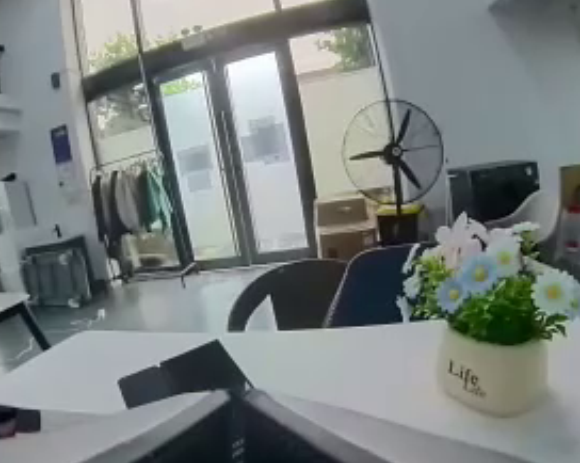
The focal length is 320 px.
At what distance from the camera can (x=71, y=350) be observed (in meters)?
0.540

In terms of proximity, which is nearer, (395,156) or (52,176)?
(395,156)

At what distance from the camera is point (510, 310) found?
0.277 m

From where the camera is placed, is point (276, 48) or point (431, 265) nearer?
point (431, 265)

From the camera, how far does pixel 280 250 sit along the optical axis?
355.3 centimetres

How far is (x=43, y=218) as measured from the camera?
3456 millimetres

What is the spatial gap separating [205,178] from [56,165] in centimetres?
193.9

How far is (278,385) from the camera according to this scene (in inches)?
15.75

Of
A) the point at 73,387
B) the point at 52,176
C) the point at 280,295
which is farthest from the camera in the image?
the point at 52,176

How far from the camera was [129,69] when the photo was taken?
3246 mm

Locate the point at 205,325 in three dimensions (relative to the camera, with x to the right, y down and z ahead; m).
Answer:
(-0.625, 0.712, 2.313)

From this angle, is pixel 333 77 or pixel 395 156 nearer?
pixel 395 156

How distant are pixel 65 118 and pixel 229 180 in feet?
7.182

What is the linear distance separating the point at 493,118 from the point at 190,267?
349.7 centimetres

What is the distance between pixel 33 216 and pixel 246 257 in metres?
2.934

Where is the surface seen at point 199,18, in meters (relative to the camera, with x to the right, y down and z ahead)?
(-0.948, -2.402, 3.137)

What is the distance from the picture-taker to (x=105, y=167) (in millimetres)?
3486

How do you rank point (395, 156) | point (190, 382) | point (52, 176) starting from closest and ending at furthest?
1. point (190, 382)
2. point (395, 156)
3. point (52, 176)

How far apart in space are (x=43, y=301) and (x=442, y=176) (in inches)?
178.53

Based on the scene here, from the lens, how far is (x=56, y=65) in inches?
121.28

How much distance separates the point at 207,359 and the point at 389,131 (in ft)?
7.989

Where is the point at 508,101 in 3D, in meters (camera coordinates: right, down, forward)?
(2.103, -1.220, 2.734)

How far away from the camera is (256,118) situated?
330.1 centimetres
